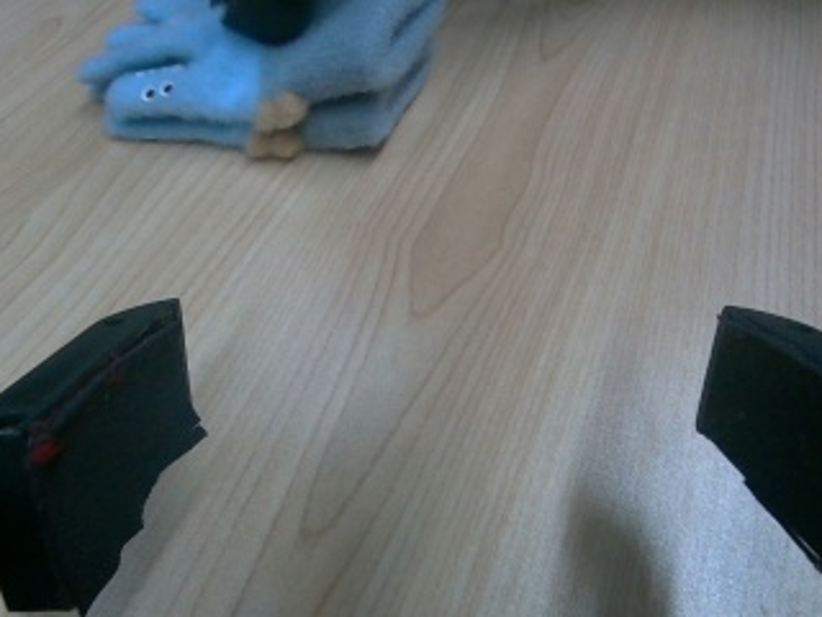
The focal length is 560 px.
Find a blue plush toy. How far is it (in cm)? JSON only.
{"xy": [191, 83], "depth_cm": 18.2}
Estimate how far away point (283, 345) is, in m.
0.141
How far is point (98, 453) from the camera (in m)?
0.069
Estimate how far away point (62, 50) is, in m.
0.241
